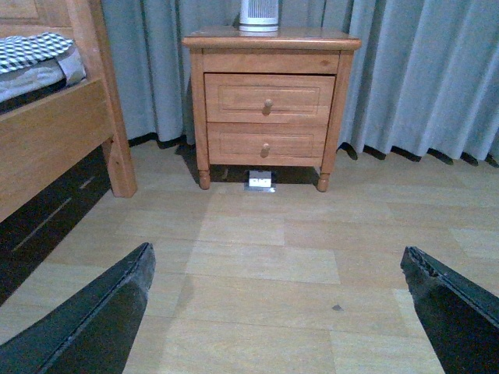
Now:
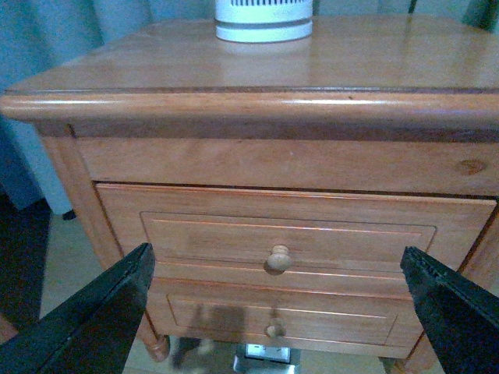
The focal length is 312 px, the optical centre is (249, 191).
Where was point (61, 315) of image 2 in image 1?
on the gripper
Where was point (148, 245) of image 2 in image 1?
on the gripper
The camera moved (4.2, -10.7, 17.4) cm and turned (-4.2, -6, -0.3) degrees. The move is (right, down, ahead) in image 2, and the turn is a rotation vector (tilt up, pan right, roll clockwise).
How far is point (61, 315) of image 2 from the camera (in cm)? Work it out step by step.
Same point in image 1: it moves with the camera, so can't triangulate
Depth ≈ 6.8 cm
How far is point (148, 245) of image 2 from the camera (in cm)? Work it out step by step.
Same point in image 1: it moves with the camera, so can't triangulate
Depth ≈ 9.8 cm
